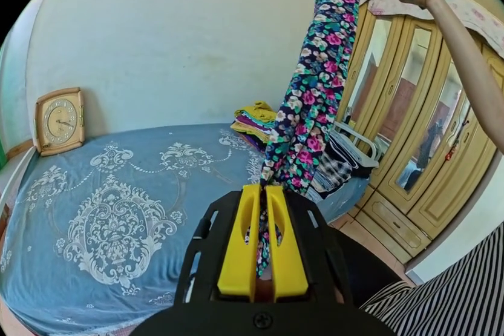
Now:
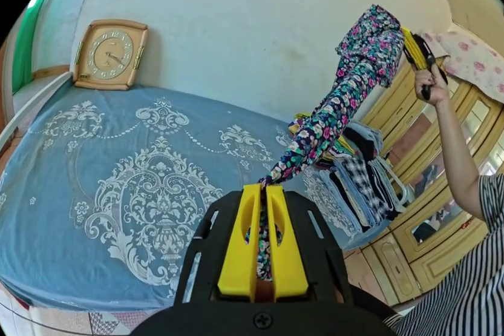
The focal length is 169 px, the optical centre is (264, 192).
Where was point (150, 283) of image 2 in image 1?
[106, 283]
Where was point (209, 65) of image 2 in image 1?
[141, 100]
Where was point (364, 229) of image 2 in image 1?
[323, 195]
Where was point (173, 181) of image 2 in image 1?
[120, 205]
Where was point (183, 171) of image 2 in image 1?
[127, 196]
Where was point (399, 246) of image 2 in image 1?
[389, 201]
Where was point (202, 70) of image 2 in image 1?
[137, 106]
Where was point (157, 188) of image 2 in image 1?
[108, 214]
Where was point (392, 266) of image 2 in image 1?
[390, 223]
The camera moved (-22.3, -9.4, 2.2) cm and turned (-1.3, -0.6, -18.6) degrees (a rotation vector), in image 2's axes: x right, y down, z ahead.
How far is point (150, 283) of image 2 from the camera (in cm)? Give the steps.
In image 1: (106, 283)
Lens distortion: too large to triangulate
Estimated depth ≈ 26.2 cm
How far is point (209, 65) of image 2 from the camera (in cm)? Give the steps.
In image 1: (141, 100)
Lens distortion: too large to triangulate
Estimated depth ≈ 76.6 cm
